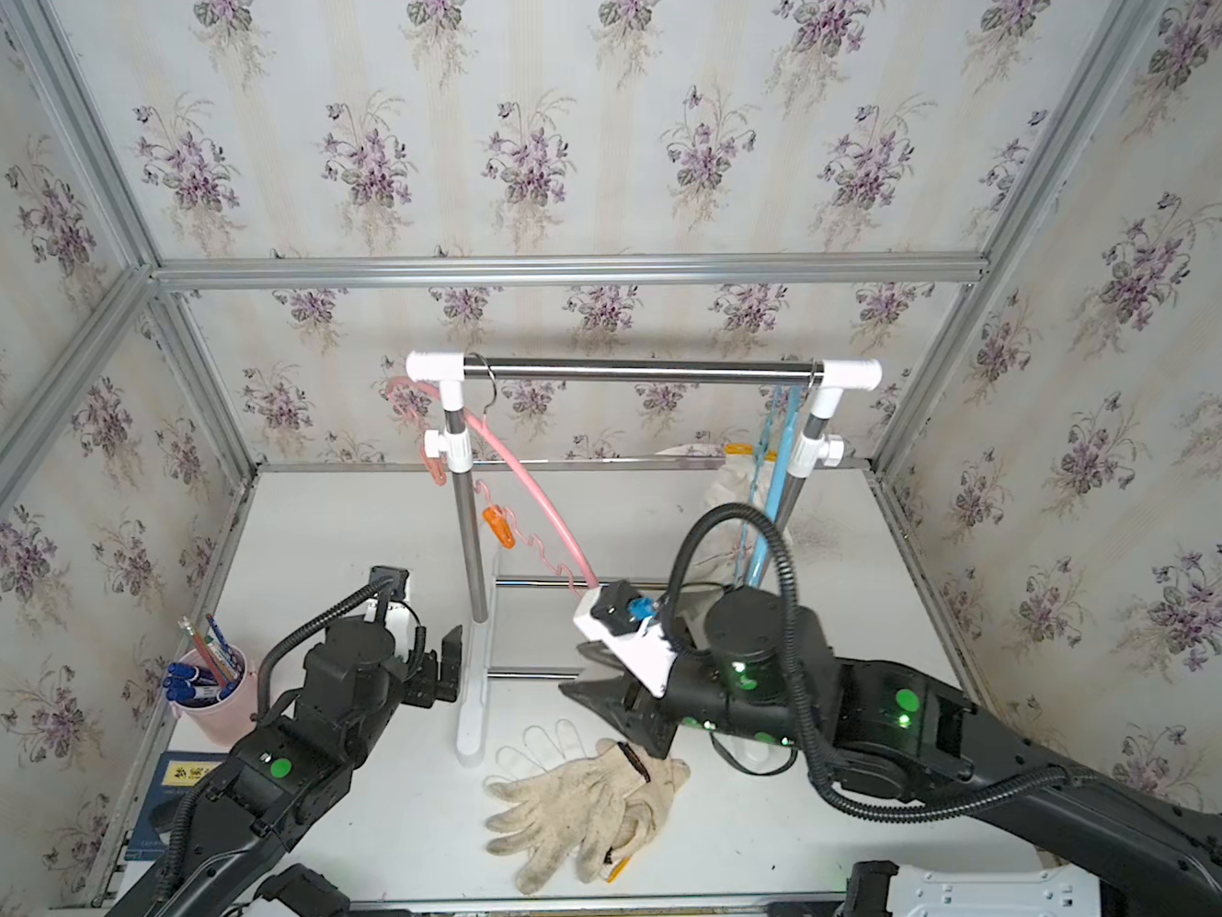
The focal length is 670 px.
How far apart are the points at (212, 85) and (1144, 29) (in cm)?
105.9
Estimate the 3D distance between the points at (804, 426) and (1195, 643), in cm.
48.0
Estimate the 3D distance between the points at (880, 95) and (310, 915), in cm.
112.4
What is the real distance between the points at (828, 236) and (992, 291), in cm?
25.5
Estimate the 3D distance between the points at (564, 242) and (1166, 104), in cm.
69.3
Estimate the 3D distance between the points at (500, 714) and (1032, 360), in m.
0.883
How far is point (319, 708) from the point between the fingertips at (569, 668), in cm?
21.2
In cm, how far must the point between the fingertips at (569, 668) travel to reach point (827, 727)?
22.4
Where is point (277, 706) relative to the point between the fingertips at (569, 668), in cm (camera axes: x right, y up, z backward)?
-24.7, -2.5, 3.5
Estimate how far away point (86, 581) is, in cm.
86.2
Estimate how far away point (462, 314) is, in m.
1.062
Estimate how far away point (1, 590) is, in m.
0.723
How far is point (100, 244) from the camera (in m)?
0.880
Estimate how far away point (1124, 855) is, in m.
0.411
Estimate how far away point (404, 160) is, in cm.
88.4
